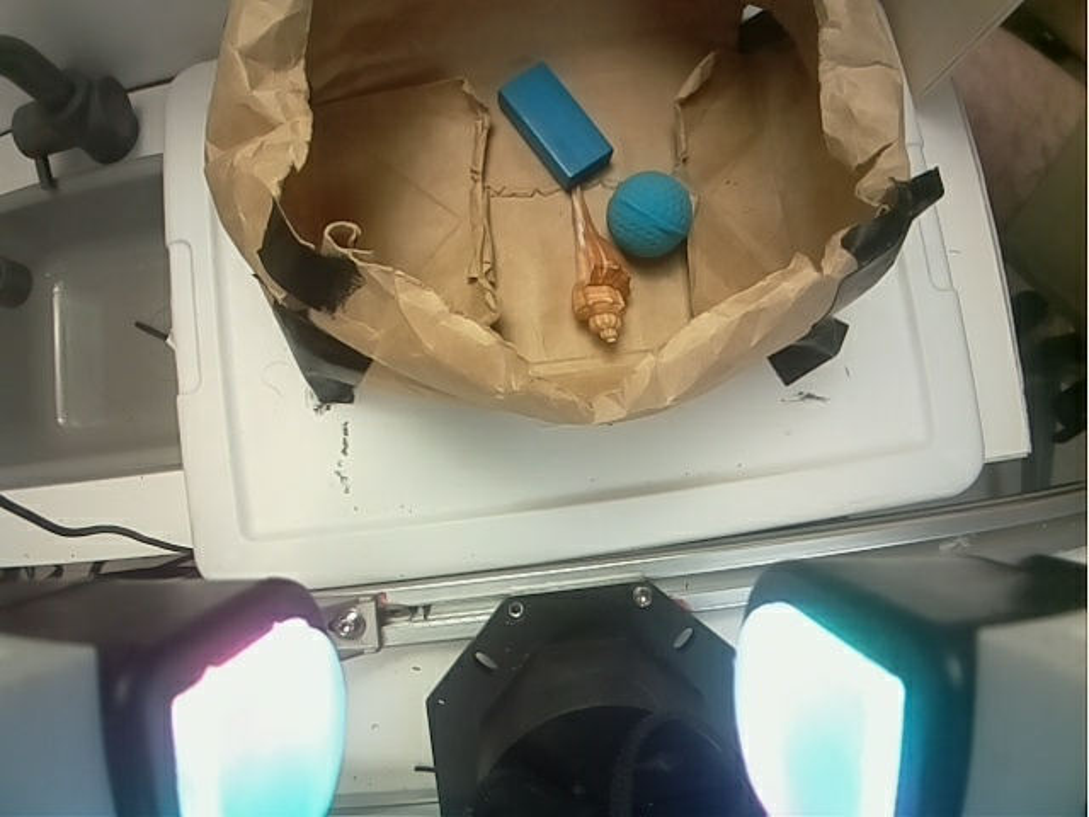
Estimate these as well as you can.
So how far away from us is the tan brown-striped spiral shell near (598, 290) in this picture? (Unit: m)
0.263 metres.
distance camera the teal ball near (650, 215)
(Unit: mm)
Roughly 255 millimetres from the viewpoint.
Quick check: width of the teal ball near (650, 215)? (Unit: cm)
I'd put it at 4.0 centimetres.
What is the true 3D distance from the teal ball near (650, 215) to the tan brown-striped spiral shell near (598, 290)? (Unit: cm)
Somewhere around 4.1 centimetres.
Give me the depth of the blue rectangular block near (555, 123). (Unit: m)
Its depth is about 0.281 metres.
